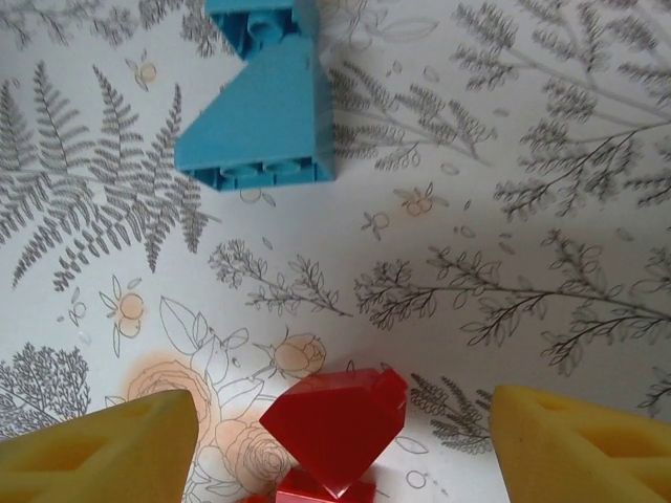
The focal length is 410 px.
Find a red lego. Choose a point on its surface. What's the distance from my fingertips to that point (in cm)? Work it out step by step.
Where the fingertips would meet: at (343, 407), depth ~ 9.3 cm
Red lego: at (337, 419), depth ~ 11.5 cm
Forward = object depth - fingertip depth = 11.5 - 9.3 = 2.2 cm
Right of the fingertips ~ -0.2 cm
Down from the fingertips ~ 1.2 cm
Straight-line distance = sqrt(forward**2 + right**2 + down**2) = sqrt(2.2**2 + (-0.2)**2 + 1.2**2) = 2.5 cm
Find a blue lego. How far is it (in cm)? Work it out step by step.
Location: (253, 25)
Edges: (220, 30), (318, 30)
Span in pixels = 318 - 220 = 98 px
Physical span ~ 3.6 cm
Depth = focal length * physical span / span in pixels = 410 * 3.6 / 98 = 15.1 cm
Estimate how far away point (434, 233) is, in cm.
14.6
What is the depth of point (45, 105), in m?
0.183
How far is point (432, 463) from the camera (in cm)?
13.8
